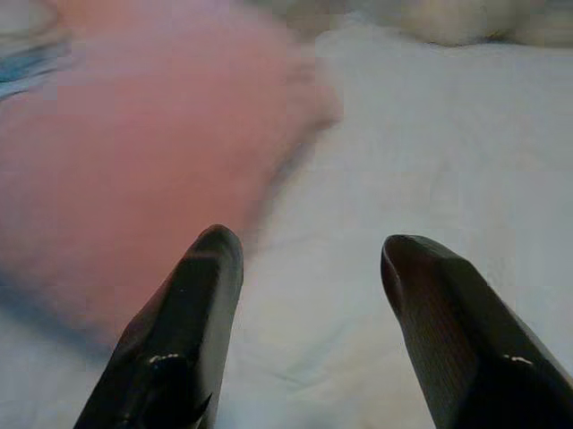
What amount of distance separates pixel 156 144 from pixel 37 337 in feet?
0.467

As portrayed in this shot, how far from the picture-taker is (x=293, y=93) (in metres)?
0.342

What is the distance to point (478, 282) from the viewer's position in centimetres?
7.1

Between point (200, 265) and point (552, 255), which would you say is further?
point (552, 255)

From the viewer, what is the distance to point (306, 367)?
228mm

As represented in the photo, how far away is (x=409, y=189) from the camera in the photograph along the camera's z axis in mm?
384

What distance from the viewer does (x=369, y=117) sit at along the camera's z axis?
52.5 cm

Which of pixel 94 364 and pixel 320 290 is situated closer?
pixel 94 364

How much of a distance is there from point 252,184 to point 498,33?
99.9cm

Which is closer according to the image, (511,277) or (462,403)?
(462,403)

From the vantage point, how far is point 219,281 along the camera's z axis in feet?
0.237

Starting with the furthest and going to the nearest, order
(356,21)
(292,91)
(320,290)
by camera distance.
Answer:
(356,21) > (292,91) > (320,290)

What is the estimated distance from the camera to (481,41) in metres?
0.938

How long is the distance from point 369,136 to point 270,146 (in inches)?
8.49

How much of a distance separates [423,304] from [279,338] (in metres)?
0.179

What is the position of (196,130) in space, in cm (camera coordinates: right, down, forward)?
(-6.5, -6.2, 26.4)

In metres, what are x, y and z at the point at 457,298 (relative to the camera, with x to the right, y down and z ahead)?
(0.032, 0.015, 0.067)

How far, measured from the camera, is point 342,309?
0.857 feet

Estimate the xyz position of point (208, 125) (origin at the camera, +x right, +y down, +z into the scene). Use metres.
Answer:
(-0.058, -0.066, 0.271)

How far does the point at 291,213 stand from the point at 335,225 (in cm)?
4.3

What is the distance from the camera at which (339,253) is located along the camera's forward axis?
305 mm

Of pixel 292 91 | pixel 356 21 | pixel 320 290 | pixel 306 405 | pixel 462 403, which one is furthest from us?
pixel 356 21

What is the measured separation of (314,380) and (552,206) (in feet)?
1.051
